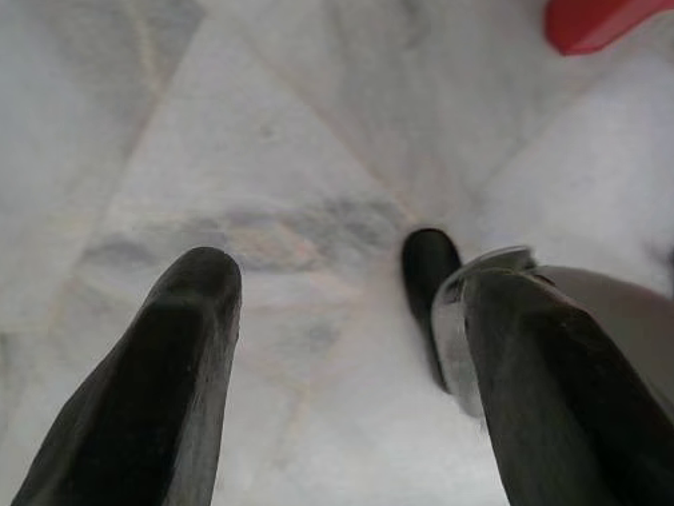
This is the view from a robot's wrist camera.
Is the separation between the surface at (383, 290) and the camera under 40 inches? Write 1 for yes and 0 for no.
1
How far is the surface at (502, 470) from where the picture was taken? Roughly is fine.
Looks like 3 inches.
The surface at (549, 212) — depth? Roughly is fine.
Roughly 24 inches.
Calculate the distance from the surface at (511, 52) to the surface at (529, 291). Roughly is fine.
approx 23 inches
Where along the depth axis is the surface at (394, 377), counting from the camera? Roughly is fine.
25 inches or so.
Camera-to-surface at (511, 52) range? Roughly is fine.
It's roughly 24 inches from the lens.
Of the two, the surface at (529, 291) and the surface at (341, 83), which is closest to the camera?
That's the surface at (529, 291).
